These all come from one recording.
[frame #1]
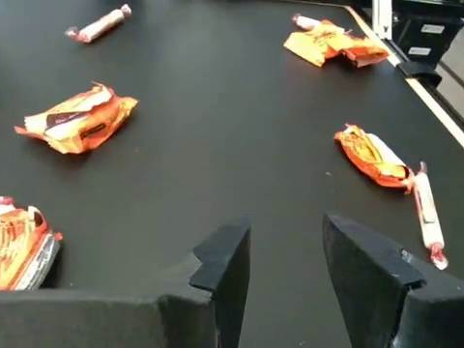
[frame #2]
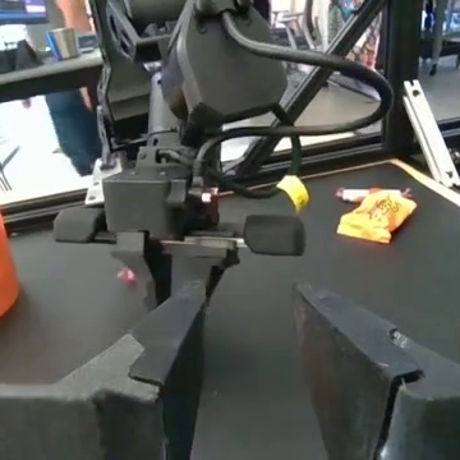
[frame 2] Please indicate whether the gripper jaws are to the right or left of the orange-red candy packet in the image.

Left.

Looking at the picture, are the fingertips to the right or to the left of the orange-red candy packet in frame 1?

Right.

